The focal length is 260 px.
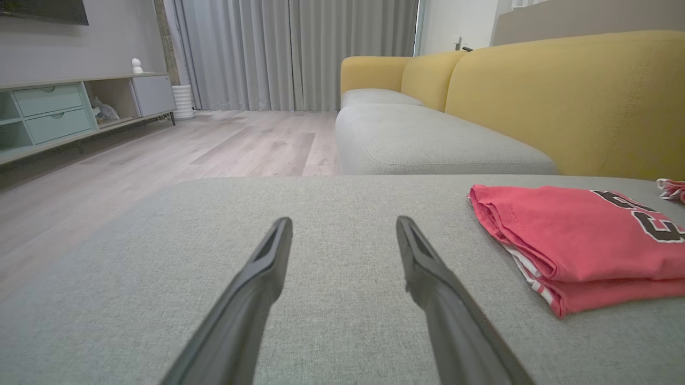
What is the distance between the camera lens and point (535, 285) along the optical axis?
0.680 ft

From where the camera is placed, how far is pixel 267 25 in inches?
125.60

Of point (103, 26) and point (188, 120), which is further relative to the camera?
point (188, 120)

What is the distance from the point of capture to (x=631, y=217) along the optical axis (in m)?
0.250

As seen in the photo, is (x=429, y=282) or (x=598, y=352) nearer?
(x=429, y=282)

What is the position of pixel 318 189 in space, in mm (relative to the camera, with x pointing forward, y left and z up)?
(408, 38, 23)

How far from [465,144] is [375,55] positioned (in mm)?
3168

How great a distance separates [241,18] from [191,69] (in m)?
0.934

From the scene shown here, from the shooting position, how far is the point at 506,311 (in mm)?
203

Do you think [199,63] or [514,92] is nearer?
[514,92]

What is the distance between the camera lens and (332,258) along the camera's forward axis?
0.255 m

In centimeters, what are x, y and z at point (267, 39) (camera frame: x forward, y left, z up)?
(326.2, 95.2, 208.6)

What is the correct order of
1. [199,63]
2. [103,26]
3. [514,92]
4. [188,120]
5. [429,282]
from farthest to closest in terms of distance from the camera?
1. [199,63]
2. [188,120]
3. [103,26]
4. [514,92]
5. [429,282]

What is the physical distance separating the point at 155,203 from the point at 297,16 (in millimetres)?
3626

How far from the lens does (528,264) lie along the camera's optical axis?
22.7 centimetres

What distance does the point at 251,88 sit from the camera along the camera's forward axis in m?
3.510

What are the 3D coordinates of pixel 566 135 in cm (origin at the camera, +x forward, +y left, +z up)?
(73.3, -65.0, 20.0)

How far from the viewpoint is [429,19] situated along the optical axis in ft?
9.028

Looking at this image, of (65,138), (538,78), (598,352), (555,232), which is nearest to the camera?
(598,352)

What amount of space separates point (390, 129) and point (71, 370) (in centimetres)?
86.8

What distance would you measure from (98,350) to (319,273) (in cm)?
17.0

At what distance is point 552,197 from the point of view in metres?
0.287

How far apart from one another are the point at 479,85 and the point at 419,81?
0.953m
